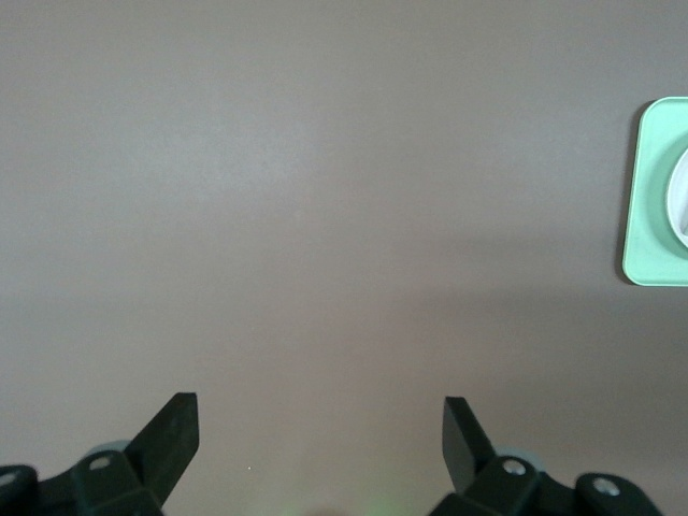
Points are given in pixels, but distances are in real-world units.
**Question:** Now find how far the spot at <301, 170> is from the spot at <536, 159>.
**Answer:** Approximately 34 cm.

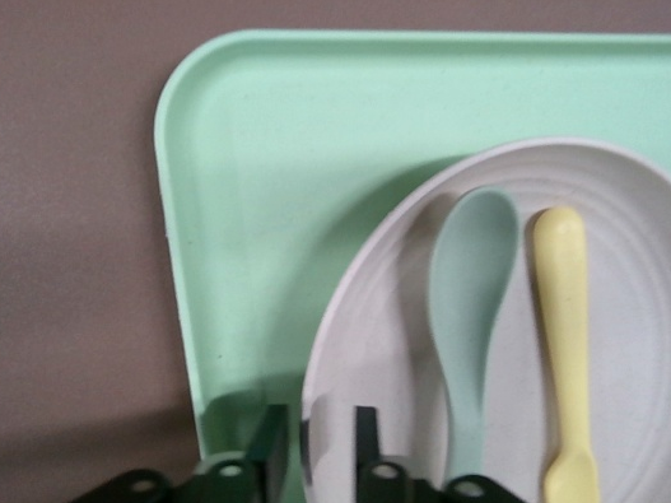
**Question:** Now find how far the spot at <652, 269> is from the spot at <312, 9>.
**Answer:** Approximately 17 cm.

